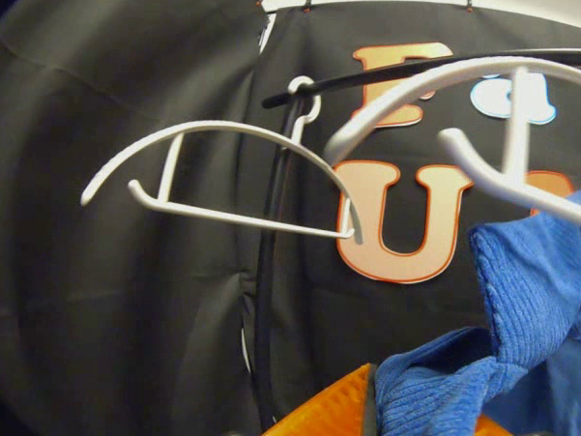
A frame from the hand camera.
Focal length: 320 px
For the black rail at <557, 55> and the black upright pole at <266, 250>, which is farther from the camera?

black upright pole

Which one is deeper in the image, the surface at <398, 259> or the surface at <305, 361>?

surface at <305, 361>

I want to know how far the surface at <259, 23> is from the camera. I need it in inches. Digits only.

33.5

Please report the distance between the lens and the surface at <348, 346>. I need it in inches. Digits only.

27.6

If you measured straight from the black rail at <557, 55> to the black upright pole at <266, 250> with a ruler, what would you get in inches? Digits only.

13.4

